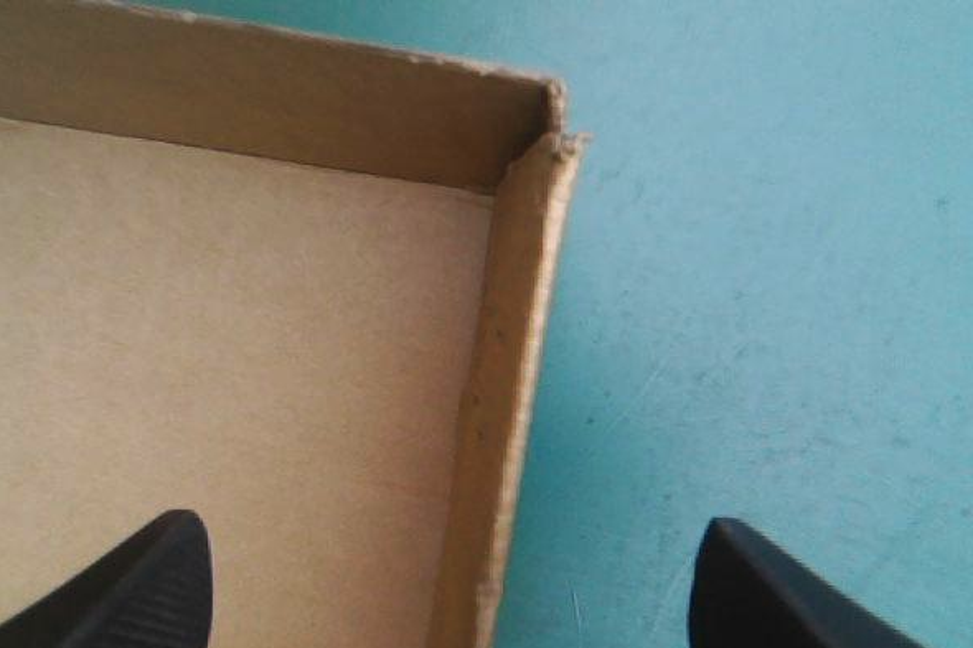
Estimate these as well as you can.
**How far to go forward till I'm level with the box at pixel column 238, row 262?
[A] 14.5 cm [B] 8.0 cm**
[A] 14.5 cm

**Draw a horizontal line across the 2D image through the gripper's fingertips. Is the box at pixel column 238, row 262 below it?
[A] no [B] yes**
[A] no

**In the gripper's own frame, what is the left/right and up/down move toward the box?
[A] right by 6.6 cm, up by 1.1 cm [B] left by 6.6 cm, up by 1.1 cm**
[B] left by 6.6 cm, up by 1.1 cm

